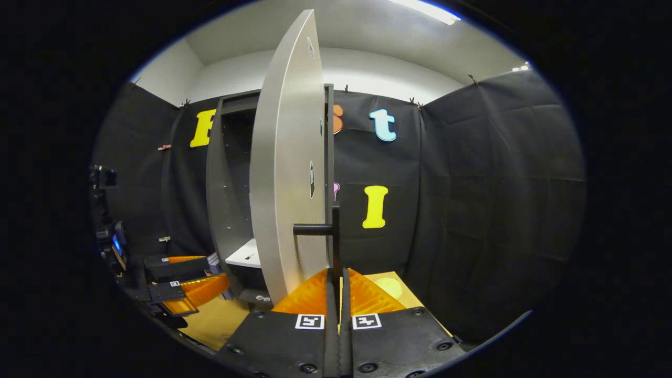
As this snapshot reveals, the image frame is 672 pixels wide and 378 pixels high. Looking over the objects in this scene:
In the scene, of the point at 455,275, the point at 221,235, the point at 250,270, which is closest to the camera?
the point at 221,235

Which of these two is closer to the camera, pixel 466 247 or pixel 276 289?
pixel 276 289

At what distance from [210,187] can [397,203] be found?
3.484 ft

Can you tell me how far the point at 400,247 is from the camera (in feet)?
3.700

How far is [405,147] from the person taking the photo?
1.090 m

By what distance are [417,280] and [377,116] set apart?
4.635 ft

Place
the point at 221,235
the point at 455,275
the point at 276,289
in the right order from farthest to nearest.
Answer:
1. the point at 455,275
2. the point at 221,235
3. the point at 276,289

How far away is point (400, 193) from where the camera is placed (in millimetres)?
1101

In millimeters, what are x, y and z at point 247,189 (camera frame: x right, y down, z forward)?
(-380, -14, 633)

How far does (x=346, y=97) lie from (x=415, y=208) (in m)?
1.026

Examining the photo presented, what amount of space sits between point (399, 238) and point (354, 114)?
1032 millimetres

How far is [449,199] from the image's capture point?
0.863 meters

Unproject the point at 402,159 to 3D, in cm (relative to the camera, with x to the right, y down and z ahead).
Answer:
(45.6, -26.5, 109.1)

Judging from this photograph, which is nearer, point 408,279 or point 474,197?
point 474,197

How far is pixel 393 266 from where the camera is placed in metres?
1.128

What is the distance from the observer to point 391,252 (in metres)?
1.120

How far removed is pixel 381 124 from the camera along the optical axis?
3.436 feet

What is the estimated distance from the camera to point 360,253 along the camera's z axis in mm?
1082

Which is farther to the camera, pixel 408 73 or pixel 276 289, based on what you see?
pixel 408 73

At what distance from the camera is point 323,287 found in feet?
0.349

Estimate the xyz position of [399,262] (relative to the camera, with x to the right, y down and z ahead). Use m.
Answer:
(0.476, 0.613, 1.134)

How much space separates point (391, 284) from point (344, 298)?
701mm

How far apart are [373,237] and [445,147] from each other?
2.758 ft
